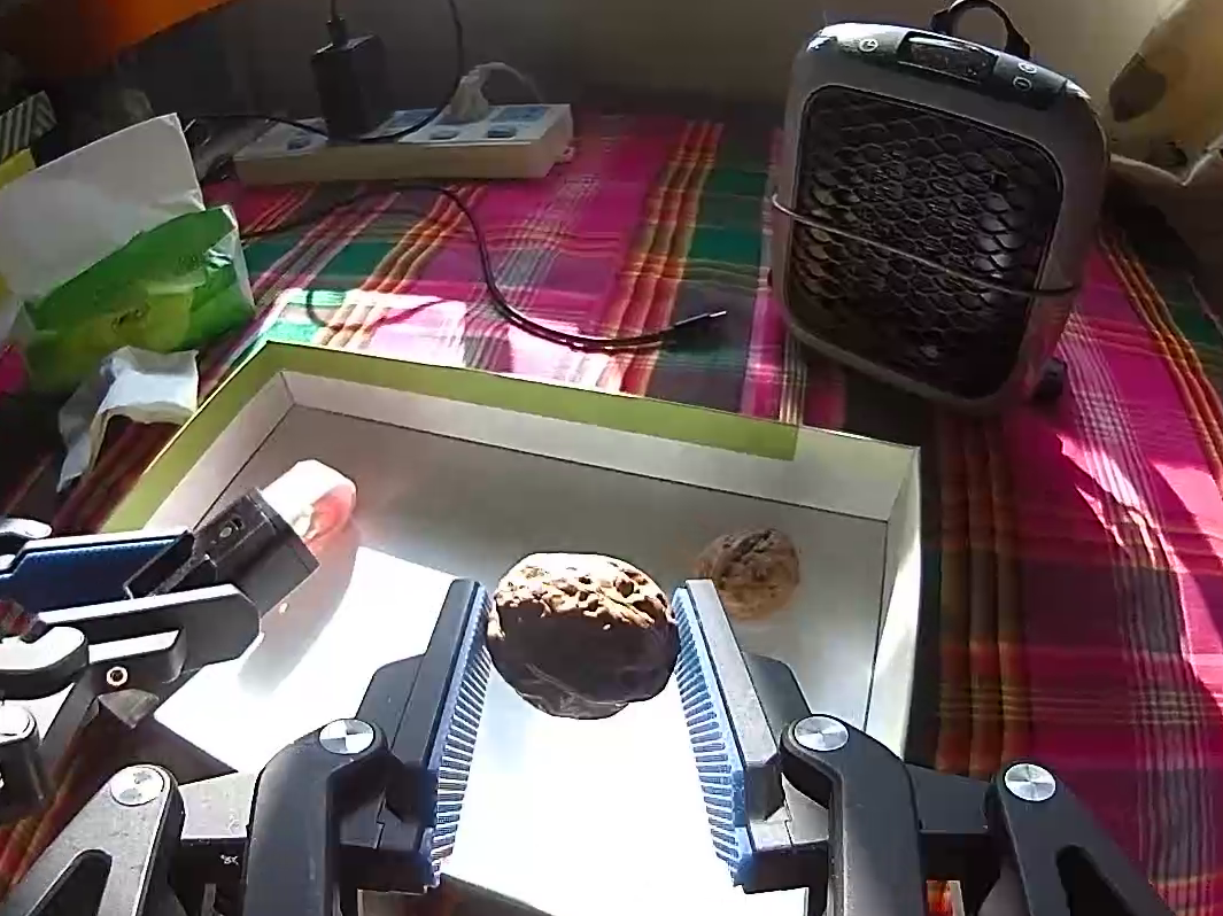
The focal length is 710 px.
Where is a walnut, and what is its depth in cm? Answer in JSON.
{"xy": [580, 635], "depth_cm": 10.5}
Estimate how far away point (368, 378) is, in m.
0.254
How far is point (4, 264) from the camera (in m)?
0.272
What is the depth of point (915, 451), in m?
0.189
